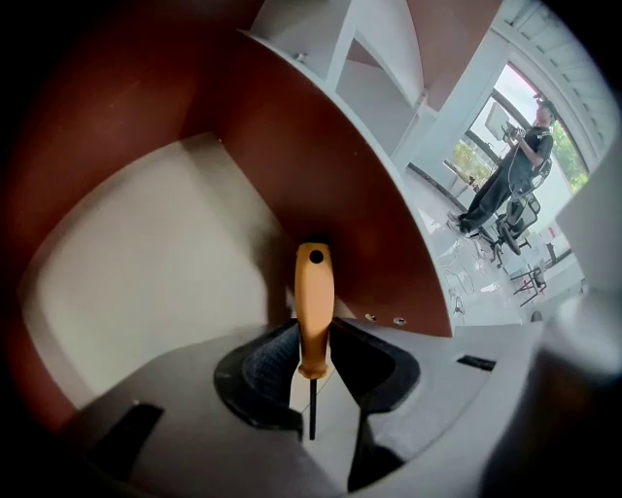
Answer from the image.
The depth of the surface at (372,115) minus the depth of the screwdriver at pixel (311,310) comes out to 30.5 cm.
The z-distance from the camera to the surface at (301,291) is 9.6 cm.
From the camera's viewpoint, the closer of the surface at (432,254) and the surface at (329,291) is the surface at (432,254).
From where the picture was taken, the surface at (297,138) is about 7.5 cm away.
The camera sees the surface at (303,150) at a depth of 7.8 cm.
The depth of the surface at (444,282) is 7.3 cm.
